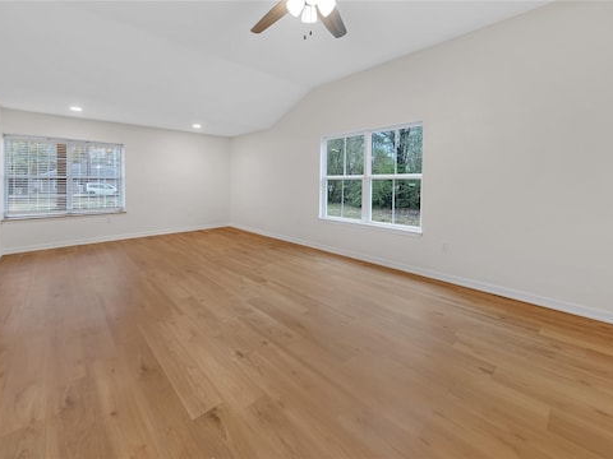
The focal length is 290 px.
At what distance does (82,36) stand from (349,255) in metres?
4.28

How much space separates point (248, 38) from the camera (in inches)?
128

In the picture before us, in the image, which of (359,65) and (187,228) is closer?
(359,65)

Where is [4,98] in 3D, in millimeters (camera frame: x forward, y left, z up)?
(3780, 4296, 1858)

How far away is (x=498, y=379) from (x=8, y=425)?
101 inches

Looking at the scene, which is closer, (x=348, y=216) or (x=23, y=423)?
(x=23, y=423)

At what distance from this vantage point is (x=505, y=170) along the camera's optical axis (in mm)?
3035

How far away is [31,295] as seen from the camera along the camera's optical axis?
2744mm

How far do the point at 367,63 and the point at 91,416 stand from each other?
446 cm

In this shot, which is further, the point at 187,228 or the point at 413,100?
the point at 187,228

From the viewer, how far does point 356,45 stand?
3429 millimetres

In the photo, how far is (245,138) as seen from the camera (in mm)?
6731

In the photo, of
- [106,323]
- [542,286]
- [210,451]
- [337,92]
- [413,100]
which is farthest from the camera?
[337,92]

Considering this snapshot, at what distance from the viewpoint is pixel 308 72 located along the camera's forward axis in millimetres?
4191

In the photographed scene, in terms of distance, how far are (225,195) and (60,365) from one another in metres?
5.89

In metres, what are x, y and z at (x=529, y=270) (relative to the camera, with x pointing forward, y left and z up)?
(2.94, -2.17, -0.41)

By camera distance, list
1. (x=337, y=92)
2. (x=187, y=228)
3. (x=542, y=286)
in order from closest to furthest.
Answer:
(x=542, y=286) < (x=337, y=92) < (x=187, y=228)

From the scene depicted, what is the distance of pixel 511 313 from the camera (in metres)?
2.71

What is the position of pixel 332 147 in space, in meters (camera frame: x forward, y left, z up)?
(4.97, -0.42, 1.43)

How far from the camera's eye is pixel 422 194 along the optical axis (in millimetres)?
3690

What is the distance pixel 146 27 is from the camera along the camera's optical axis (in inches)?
115

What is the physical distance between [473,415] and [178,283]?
9.48 feet

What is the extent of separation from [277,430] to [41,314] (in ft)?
7.93
